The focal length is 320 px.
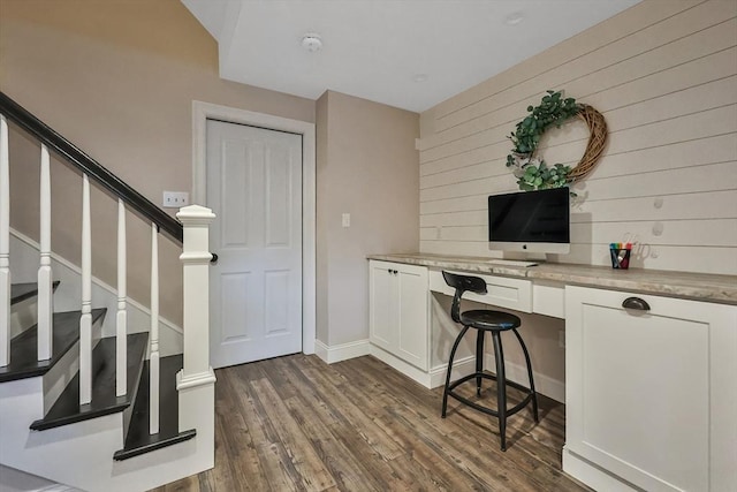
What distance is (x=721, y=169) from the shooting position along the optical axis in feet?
4.89

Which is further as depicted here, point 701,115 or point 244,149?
point 244,149

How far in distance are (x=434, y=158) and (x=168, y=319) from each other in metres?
2.63

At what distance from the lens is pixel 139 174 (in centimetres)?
228

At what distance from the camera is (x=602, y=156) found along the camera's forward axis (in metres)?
1.88

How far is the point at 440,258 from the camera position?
2324 millimetres

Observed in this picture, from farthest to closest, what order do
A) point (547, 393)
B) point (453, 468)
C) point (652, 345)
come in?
point (547, 393)
point (453, 468)
point (652, 345)

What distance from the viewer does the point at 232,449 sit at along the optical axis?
162 centimetres

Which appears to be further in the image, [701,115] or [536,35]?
[536,35]

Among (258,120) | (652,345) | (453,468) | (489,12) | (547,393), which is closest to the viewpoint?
(652,345)

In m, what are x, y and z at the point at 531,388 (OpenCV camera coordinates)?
(0.95, 0.83, 1.87)

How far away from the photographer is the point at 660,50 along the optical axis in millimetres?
1669

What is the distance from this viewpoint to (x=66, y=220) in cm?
206

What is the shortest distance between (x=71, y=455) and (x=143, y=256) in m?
1.35

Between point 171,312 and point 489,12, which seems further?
point 171,312

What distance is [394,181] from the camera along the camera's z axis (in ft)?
10.1

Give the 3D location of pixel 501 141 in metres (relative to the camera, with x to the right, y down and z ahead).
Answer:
(1.02, -0.80, 2.45)

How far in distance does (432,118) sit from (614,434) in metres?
2.72

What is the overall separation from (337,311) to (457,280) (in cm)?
124

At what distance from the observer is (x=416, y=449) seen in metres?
1.63

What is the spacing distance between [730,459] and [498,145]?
2.06m

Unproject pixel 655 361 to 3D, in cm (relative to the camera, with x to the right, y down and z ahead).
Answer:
(107, 43, 119)

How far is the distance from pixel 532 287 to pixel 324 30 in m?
1.94
